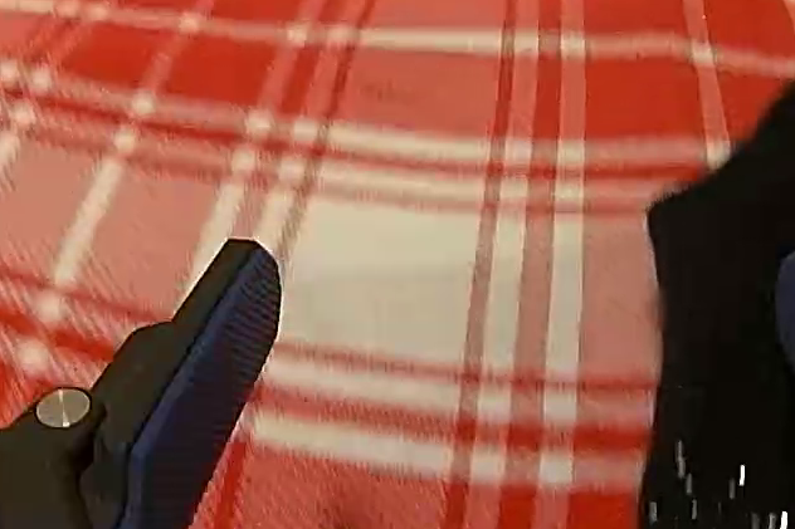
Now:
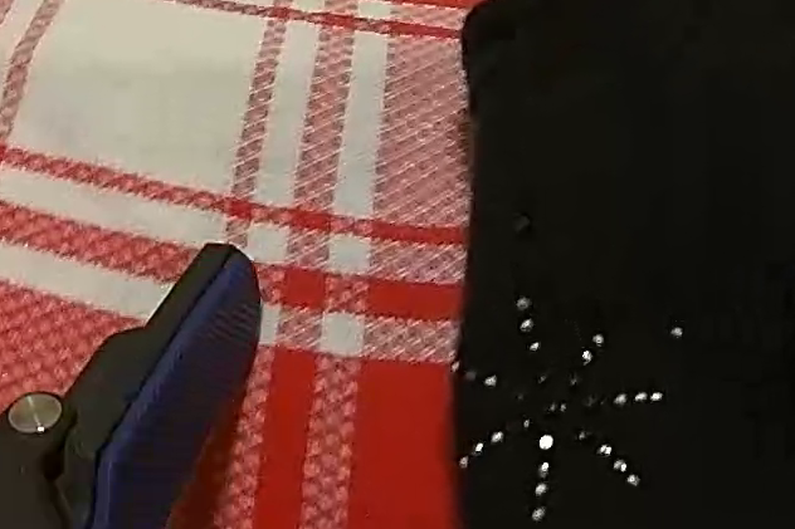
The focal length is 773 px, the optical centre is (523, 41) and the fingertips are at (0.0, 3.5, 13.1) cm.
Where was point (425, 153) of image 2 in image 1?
[619, 322]
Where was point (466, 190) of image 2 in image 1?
[654, 351]
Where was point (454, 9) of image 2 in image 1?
[639, 189]
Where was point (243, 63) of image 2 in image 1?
[464, 257]
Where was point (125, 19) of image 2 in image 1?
[359, 225]
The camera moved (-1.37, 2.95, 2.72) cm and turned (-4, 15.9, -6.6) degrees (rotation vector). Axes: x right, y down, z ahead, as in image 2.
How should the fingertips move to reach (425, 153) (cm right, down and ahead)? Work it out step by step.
Same point in image 1: (619, 322)
Lens distortion: too large to triangulate
Depth by eye ≈ 14.0 cm
Right of the camera = (x - centre x) · depth / focal length = (425 - 523) · 14.0 / 773 = -1.8 cm
Down from the camera = (y - centre y) · depth / focal length = (153 - 41) · 14.0 / 773 = 2.0 cm
From the fingertips = (right, down, depth) - fingertips = (-1.8, 2.0, 14.0) - (0.0, 3.5, 13.1) = (-1.8, -1.5, 0.9) cm
Between the fingers? maybe
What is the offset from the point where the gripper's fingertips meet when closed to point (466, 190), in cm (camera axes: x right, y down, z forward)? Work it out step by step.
Same point in image 1: (654, 351)
Lens distortion: too large to triangulate
Depth by eye ≈ 13.8 cm
Right of the camera = (x - centre x) · depth / focal length = (466 - 523) · 13.8 / 773 = -1.0 cm
Down from the camera = (y - centre y) · depth / focal length = (190 - 41) · 13.8 / 773 = 2.7 cm
From the fingertips = (right, down, depth) - fingertips = (-1.0, 2.7, 13.8) - (0.0, 3.5, 13.1) = (-1.0, -0.8, 0.7) cm
Between the fingers? maybe
